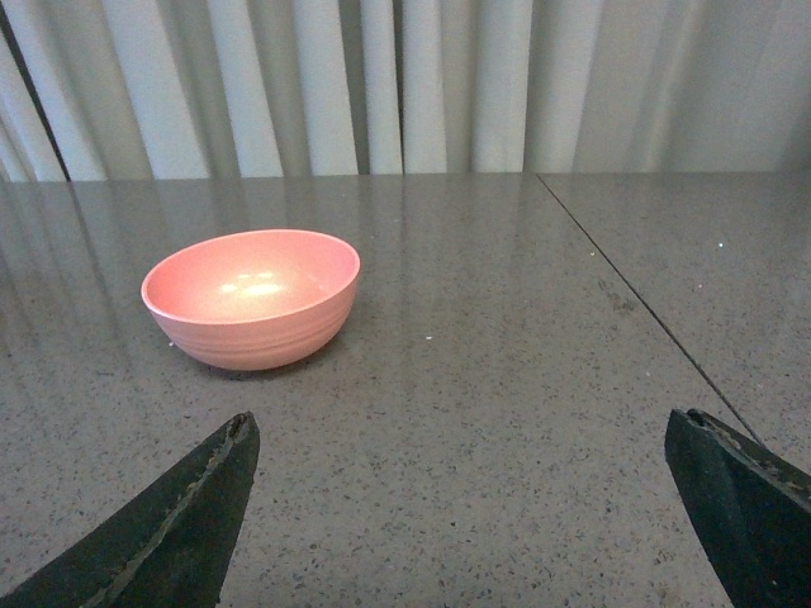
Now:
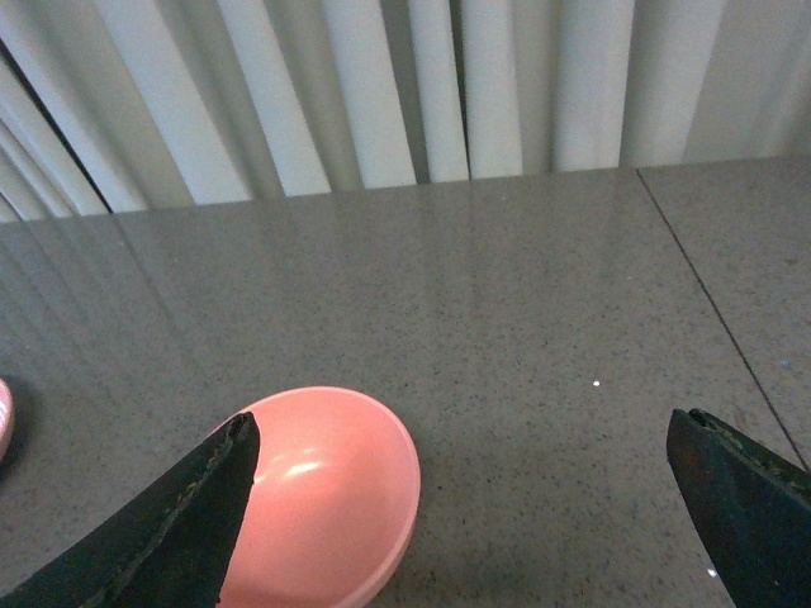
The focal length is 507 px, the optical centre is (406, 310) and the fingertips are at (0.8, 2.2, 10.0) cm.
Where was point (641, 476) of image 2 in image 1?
[529, 310]
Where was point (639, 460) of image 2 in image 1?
[528, 303]
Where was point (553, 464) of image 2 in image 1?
[463, 305]
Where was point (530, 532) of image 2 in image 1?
[444, 336]
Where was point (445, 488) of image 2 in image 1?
[376, 317]
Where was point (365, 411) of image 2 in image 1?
[316, 242]
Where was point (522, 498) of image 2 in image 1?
[439, 321]
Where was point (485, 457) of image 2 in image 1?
[410, 303]
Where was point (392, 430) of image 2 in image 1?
[339, 247]
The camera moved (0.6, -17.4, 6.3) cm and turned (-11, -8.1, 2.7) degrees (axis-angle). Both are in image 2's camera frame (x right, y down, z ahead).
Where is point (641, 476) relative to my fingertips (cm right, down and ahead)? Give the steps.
In image 1: (529, 310)
Lens distortion: small
Without the rotation = (529, 310) rotated by (11, 8.1, -2.7) degrees = (609, 201)
Parallax in y = 201 - 476 = -275 px
Pixels from centre = 201 - 310 = -109 px
Depth = (focal length × move down - pixels from centre × move ahead) / parallax = (507 × (-17.4) - (-109) × 6.3) / (-275) = (-8821.8 - (-686.7)) / (-275) = -8135.1 / (-275) = 29.6 cm
Right of the camera ≈ 13.9 cm
Down from the camera ≈ 9.9 cm
From the fingertips = (right, down, depth) - fingertips = (13.9, 9.9, 29.6) - (0.8, 2.2, 10.0) = (13.1, 7.7, 19.6) cm
Would closing now pinch that exact spot? no
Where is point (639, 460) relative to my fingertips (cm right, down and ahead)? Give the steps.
In image 1: (528, 303)
Lens distortion: small
Without the rotation = (528, 303) rotated by (11, 8.1, -2.7) degrees = (608, 193)
Parallax in y = 193 - 460 = -267 px
Pixels from centre = 193 - 310 = -117 px
Depth = (focal length × move down - pixels from centre × move ahead) / parallax = (507 × (-17.4) - (-117) × 6.3) / (-267) = (-8821.8 - (-737.1)) / (-267) = -8084.7 / (-267) = 30.3 cm
Right of the camera ≈ 14.1 cm
Down from the camera ≈ 9.1 cm
From the fingertips = (right, down, depth) - fingertips = (14.1, 9.1, 30.3) - (0.8, 2.2, 10.0) = (13.3, 6.9, 20.3) cm
Would closing now pinch that exact spot? no
